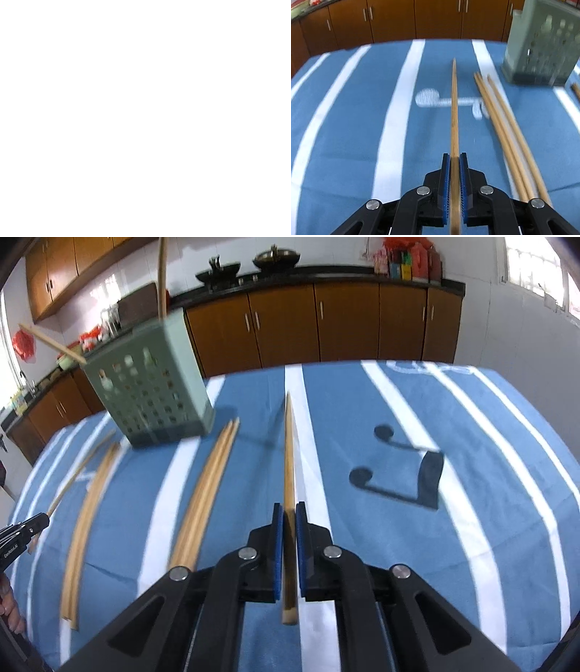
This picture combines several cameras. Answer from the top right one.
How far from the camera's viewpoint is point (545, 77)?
8.70 inches

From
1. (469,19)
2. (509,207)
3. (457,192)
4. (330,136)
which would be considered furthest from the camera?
(469,19)

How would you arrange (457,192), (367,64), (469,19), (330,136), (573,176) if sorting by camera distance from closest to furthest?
(457,192), (573,176), (330,136), (367,64), (469,19)

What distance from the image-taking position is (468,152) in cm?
16.3

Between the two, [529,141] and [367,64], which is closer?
[529,141]

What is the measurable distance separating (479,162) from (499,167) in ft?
0.07

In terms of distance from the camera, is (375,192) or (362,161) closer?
(375,192)

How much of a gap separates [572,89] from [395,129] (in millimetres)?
321

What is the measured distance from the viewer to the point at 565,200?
0.11 m

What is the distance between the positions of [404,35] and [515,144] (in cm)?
133.7

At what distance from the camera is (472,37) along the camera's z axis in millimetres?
1268

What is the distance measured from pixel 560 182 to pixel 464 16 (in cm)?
133.3

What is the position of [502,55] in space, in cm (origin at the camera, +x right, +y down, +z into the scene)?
(13.3, -12.7, 29.7)

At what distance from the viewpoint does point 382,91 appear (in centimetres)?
23.0

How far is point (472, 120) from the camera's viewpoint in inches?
7.49

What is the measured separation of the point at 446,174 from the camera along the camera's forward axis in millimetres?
96

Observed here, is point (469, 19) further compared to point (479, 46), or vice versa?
point (469, 19)

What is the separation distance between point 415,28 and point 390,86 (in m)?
1.18

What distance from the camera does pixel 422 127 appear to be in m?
0.19

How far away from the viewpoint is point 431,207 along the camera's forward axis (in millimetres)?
71

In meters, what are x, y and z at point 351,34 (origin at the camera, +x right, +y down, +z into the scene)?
(-0.753, -0.710, 1.165)

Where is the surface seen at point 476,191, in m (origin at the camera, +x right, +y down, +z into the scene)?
(0.021, 0.040, 0.079)

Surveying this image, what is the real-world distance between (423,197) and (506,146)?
11.8cm
